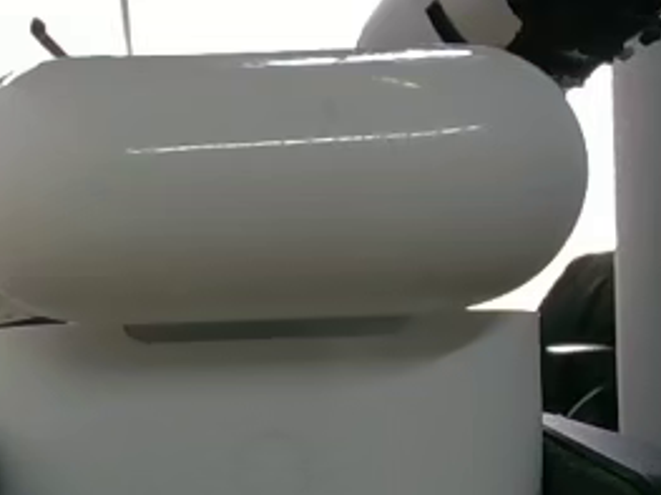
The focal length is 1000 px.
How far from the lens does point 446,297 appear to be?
0.263 ft

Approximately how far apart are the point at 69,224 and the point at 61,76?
0.50 inches

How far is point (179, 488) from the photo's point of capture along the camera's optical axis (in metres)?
0.082

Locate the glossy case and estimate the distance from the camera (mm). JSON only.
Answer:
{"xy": [267, 353], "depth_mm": 83}

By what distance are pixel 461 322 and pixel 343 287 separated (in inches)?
0.52

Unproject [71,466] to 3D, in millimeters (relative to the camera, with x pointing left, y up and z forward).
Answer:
(22, -19, 81)

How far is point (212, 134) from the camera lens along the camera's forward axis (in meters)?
0.074

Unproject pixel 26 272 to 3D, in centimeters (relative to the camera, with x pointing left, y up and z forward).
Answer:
(2.4, -0.2, 7.5)

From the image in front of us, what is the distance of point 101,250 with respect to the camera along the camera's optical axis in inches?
2.88

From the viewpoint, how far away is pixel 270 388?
83 millimetres

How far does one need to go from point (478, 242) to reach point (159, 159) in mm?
25

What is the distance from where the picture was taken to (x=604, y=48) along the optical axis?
14.14 inches

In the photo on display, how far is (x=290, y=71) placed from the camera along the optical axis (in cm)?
7.8

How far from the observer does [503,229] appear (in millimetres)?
79

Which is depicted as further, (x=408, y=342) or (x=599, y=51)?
(x=599, y=51)

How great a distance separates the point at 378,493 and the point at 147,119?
0.037m
